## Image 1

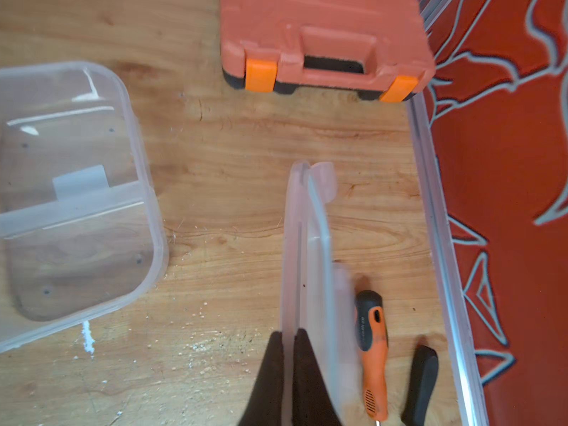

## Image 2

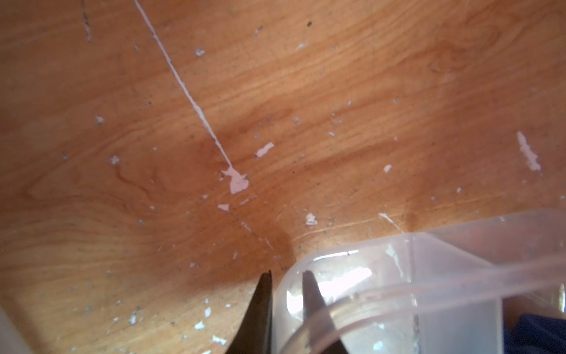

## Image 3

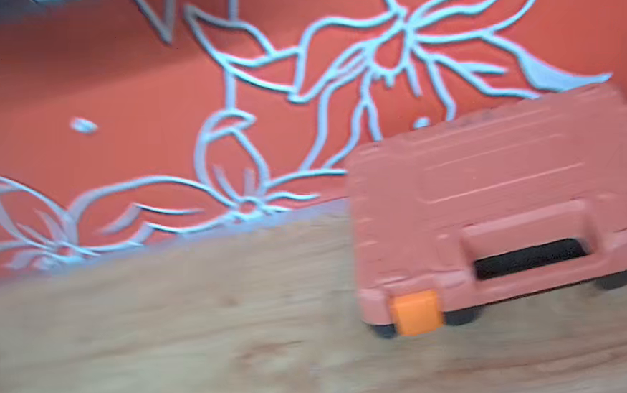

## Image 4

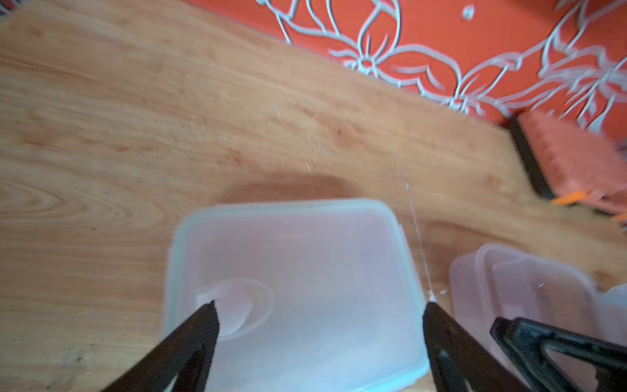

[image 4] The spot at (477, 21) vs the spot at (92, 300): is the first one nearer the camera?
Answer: no
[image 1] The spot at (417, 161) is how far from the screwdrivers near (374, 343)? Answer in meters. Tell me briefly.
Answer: Looks like 0.247 m.
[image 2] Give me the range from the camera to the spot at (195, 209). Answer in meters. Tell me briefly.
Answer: Roughly 0.100 m from the viewpoint.
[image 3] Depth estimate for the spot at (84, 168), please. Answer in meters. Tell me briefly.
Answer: It's 0.558 m away.
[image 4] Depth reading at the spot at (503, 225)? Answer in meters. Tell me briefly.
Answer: Roughly 0.367 m from the viewpoint.
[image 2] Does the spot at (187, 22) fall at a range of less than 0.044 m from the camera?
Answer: no
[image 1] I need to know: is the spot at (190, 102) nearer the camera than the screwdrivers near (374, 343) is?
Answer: no
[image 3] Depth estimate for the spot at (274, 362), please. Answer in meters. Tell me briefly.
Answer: About 0.402 m from the camera.
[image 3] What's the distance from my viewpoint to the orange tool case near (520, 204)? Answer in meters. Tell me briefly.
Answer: Somewhere near 0.366 m.
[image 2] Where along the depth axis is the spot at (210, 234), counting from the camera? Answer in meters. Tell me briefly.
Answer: Close to 0.102 m.
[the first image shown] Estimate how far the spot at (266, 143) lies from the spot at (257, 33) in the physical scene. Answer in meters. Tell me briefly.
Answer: It comes to 0.109 m.
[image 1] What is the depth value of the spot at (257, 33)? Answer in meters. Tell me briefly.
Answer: 0.257 m from the camera.
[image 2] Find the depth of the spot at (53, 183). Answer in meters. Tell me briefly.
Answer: Looks like 0.092 m.
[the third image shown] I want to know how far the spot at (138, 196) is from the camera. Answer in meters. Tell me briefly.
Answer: Around 0.578 m.
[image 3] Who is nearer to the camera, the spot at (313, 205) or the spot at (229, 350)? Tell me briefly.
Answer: the spot at (229, 350)
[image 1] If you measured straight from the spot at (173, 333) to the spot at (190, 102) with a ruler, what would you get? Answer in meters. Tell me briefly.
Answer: Estimated: 0.235 m.
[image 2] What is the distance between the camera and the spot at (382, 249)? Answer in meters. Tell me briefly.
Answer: The depth is 0.114 m.
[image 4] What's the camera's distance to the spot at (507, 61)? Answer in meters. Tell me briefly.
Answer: 0.419 m, roughly.
